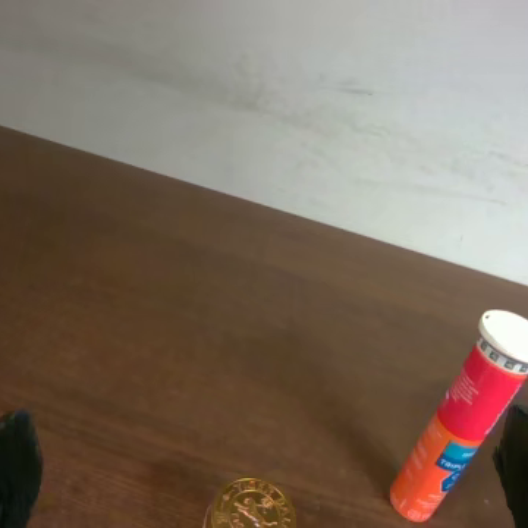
Relative to the white cap located at (515, 336), is a rightward gripper move in the camera view a move away from or toward it? Format: JSON
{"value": "toward"}
Which side of the gold lid located at (251, 505), left or right as the camera sees it, would you poke so that it slides farther from the white cap located at (515, 336)? Format: JSON
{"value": "right"}
With y measured upward from the image's bottom edge, which of the gold lid located at (251, 505) or the white cap located at (515, 336) comes first when sorting by y descending? Format: JSON
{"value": "the white cap"}
Scanning this photo from bottom to top, which of the white cap located at (515, 336) or the gold lid located at (251, 505) do you reach last? Format: JSON
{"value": "the white cap"}
